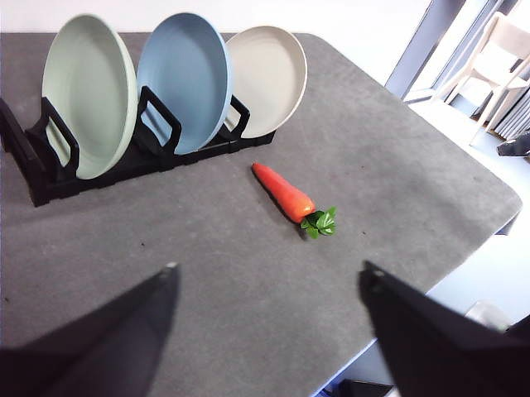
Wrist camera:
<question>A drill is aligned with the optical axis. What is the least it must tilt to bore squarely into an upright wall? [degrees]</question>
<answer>42</answer>
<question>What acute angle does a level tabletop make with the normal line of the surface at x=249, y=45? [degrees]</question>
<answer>26</answer>
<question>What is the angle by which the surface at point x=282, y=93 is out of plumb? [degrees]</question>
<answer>33</answer>
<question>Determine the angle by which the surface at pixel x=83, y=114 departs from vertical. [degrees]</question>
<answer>27</answer>
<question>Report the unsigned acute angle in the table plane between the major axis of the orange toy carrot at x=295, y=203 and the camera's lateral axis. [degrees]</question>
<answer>48</answer>
